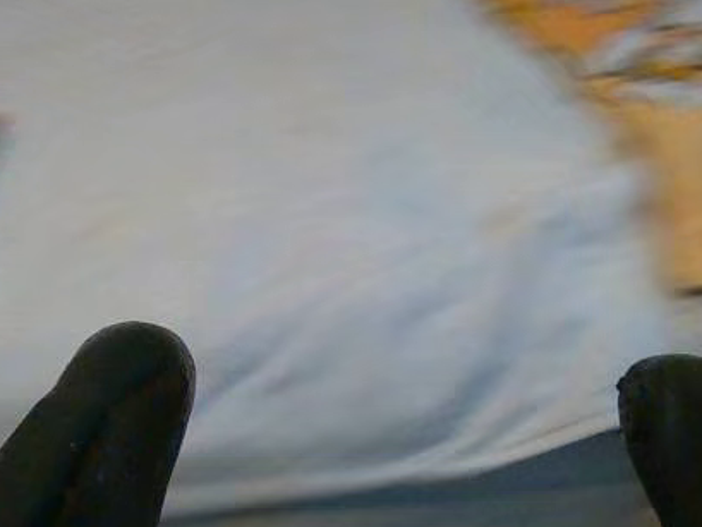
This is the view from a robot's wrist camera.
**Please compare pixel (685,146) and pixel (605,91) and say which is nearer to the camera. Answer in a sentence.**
The nearer one is pixel (685,146).

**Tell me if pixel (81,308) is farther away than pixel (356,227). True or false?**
false

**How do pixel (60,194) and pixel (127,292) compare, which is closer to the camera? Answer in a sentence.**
Pixel (127,292) is the nearer one.

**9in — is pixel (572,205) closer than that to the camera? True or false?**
false

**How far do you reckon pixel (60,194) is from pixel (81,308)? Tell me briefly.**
approx 5.1in

